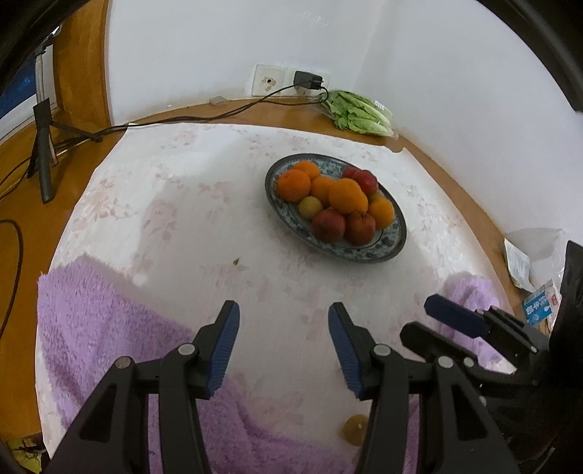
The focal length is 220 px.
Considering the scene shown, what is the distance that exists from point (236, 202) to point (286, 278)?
0.316 feet

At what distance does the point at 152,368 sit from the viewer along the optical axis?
0.066 meters

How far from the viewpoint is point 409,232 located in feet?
0.877

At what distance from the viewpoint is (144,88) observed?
27.9cm

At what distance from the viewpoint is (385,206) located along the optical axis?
0.225 meters

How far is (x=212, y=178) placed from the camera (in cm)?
24.1

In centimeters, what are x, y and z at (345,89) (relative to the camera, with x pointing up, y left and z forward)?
(54.6, -21.5, 60.4)

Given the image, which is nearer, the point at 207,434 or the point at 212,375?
the point at 212,375

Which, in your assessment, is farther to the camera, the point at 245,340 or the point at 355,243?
the point at 355,243

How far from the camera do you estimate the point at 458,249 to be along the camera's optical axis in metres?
0.288

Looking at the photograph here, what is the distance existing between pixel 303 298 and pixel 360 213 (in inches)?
3.95

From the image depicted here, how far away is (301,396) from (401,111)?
77.7 cm

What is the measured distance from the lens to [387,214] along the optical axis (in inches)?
8.84

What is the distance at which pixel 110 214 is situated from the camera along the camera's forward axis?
17.9 centimetres

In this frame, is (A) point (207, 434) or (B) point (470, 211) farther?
(B) point (470, 211)

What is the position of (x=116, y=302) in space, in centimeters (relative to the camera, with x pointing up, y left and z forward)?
(-3.7, 11.4, 11.8)

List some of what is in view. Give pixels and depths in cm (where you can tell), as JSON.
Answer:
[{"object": "charger", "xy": [308, 80], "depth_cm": 43.7}, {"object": "tripod", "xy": [43, 145]}, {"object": "blue patterned plate", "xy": [395, 239], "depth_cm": 23.4}, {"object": "small yellow fruit", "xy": [355, 430], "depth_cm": 10.8}, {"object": "purple fuzzy mat", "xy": [109, 313], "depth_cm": 11.3}]

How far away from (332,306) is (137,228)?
0.183 metres
